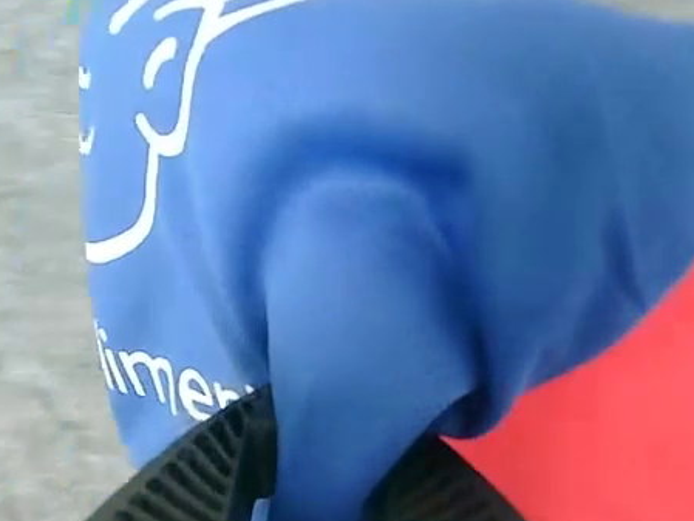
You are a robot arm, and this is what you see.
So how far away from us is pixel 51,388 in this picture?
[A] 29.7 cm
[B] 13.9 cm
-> A
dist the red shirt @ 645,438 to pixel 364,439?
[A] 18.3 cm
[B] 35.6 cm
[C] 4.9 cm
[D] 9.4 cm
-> A
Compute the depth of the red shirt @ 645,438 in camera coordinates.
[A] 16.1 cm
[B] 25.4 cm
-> B
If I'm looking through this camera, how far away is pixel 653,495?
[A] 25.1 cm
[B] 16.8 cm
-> A
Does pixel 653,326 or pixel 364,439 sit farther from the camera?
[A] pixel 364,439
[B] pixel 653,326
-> B
